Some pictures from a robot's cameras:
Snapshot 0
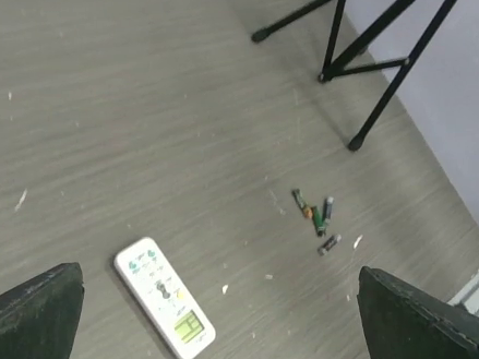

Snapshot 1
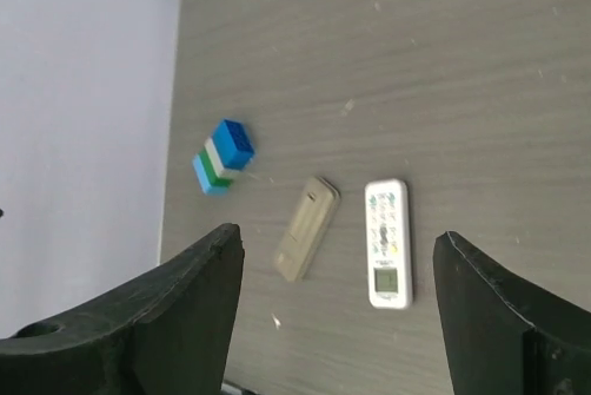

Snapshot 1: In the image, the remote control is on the right.
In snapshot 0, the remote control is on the left.
